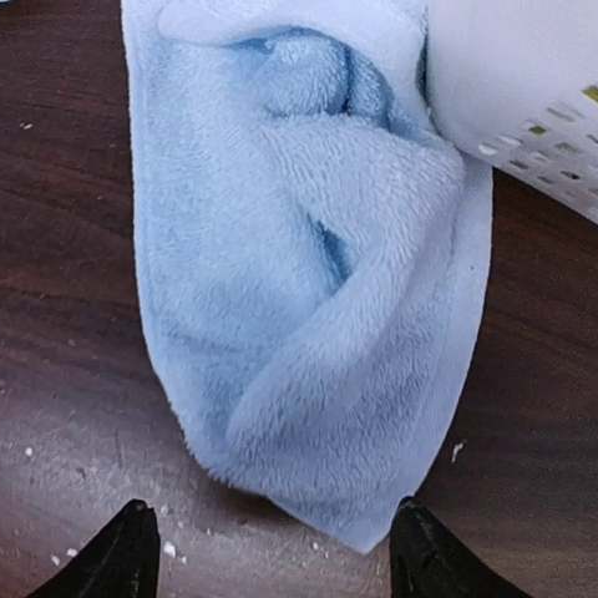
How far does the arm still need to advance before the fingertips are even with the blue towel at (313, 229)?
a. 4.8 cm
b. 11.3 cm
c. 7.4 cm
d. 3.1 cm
a. 4.8 cm
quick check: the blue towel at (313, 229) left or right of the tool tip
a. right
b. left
a. right
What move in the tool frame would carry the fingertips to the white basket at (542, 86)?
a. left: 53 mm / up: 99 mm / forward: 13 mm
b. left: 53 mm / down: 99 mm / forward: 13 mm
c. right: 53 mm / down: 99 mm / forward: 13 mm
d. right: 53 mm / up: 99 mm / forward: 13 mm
d. right: 53 mm / up: 99 mm / forward: 13 mm
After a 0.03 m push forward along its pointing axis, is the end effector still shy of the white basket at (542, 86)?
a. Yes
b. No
b. No
